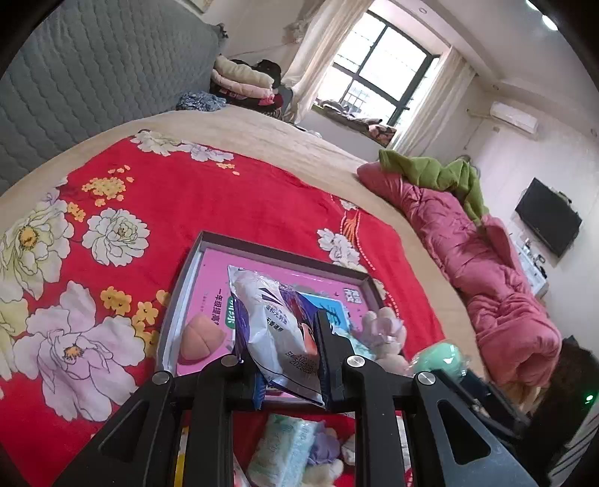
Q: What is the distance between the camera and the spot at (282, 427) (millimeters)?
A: 157
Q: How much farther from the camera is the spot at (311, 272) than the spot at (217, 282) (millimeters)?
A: 91
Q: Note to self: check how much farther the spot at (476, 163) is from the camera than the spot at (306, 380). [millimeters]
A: 2152
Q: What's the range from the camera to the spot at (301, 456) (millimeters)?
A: 136
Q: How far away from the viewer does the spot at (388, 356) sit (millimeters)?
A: 263
